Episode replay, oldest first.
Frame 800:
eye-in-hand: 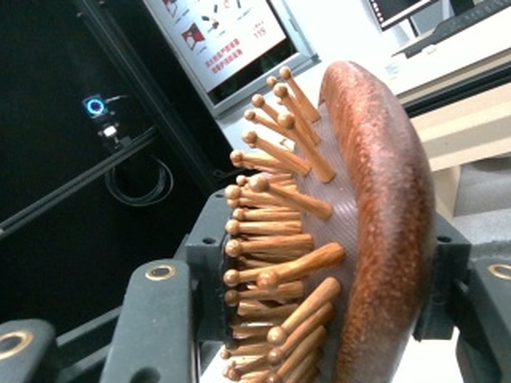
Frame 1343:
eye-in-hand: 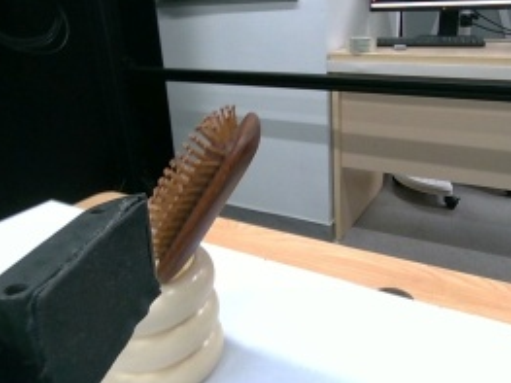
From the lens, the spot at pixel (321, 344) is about 0.36 m away.
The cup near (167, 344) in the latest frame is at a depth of 0.31 m.
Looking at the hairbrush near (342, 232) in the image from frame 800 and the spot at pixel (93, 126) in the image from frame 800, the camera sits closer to the hairbrush near (342, 232) in the image from frame 800.
